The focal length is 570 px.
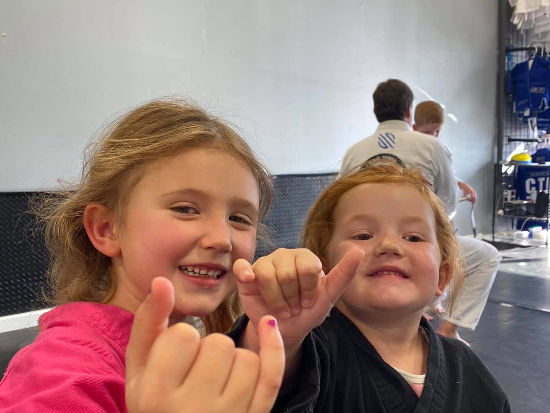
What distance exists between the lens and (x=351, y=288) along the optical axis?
2.86 feet

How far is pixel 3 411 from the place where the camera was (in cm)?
51

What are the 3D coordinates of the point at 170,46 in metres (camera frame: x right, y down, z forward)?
(-0.66, -1.01, 3.69)

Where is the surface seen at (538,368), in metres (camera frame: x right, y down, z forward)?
(1.20, 0.73, 2.49)

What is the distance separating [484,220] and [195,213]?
6004mm

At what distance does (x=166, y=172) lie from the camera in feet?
2.37

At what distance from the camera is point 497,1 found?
6.13 m

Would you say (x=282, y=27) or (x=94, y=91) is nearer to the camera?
(x=94, y=91)

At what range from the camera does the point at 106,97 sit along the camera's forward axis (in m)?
3.44

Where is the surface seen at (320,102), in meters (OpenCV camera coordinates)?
(0.36, -0.82, 4.53)

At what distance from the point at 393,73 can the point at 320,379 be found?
4691 mm

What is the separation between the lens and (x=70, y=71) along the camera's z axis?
330 cm

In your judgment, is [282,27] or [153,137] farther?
[282,27]

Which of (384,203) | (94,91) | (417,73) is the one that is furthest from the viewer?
(417,73)

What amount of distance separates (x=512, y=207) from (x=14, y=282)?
482 centimetres

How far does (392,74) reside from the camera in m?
5.07

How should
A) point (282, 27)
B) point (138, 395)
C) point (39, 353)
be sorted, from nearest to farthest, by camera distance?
point (138, 395) < point (39, 353) < point (282, 27)

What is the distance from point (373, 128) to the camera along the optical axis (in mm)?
4883

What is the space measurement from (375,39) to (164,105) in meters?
4.40

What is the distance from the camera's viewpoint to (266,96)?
420 cm

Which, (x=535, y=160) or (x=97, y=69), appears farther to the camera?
(x=535, y=160)

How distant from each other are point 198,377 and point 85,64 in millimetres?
3293

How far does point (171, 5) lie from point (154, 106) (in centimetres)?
310
